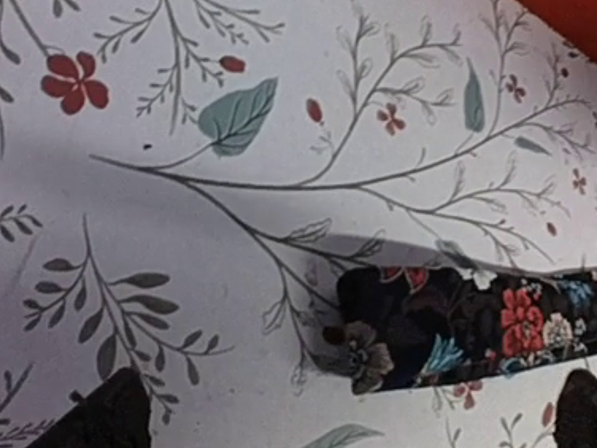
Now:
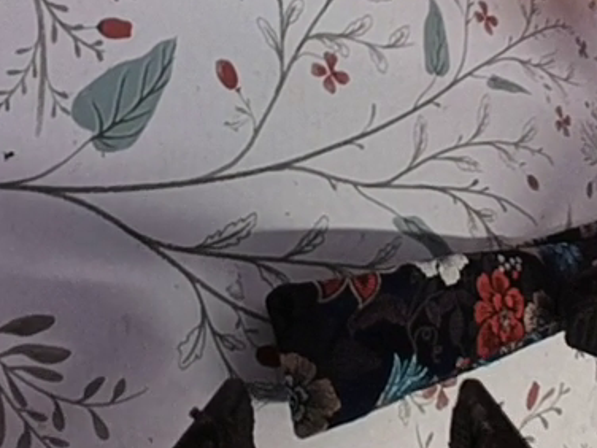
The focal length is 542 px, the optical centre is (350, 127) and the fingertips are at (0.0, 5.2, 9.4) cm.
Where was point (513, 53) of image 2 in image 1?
[538, 120]
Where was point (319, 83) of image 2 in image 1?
[383, 126]
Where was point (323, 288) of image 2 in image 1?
[384, 271]
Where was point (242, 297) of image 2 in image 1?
[315, 284]
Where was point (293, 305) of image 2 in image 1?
[360, 283]
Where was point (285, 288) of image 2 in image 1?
[353, 270]
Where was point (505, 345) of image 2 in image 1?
[526, 351]
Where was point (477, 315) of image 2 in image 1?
[503, 319]
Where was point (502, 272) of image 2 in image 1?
[525, 292]
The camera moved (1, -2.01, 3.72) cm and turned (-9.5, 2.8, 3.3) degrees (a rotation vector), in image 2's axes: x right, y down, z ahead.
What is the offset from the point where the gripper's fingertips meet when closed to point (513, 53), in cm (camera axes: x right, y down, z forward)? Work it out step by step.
Match in image 1: (538, 120)
Lens distortion: small
With the camera's turn undone = (538, 120) rotated by (9.5, -2.8, -3.3) degrees = (508, 20)
Shift in y = 20 - 53 = -33 px
Pixels from centre = 20 - 127 = -107 px
Depth = (focal length * move down - pixels from centre * move ahead) / shift = (542 * (-2.01) - (-107) * 3.72) / (-33) = (-1089.42 - (-398.04)) / (-33) = -691.38 / (-33) = 21.0 cm
Right of the camera ~ 6.5 cm
Down from the camera ~ -3.0 cm
From the fingertips = (right, down, depth) - fingertips = (6.5, -3.0, 21.0) - (0.0, 5.2, 9.4) = (6.5, -8.2, 11.6) cm
Between the fingers? no
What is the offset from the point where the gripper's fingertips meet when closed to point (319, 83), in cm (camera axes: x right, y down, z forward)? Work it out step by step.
Match in image 1: (383, 126)
Lens distortion: small
With the camera's turn undone = (383, 126) rotated by (9.5, -2.8, -3.3) degrees = (354, 34)
Shift in y = 34 - 83 = -49 px
Pixels from centre = 34 - 127 = -93 px
Depth = (focal length * move down - pixels from centre * move ahead) / shift = (542 * (-2.01) - (-93) * 3.72) / (-49) = (-1089.42 - (-345.96)) / (-49) = -743.46 / (-49) = 15.2 cm
Right of the camera = (x - centre x) * depth / focal length = (319 - 350) * 15.2 / 542 = -0.9 cm
Down from the camera = (y - centre y) * depth / focal length = (83 - 127) * 15.2 / 542 = -1.2 cm
From the fingertips = (right, down, depth) - fingertips = (-0.9, -1.2, 15.2) - (0.0, 5.2, 9.4) = (-0.9, -6.4, 5.8) cm
Between the fingers? no
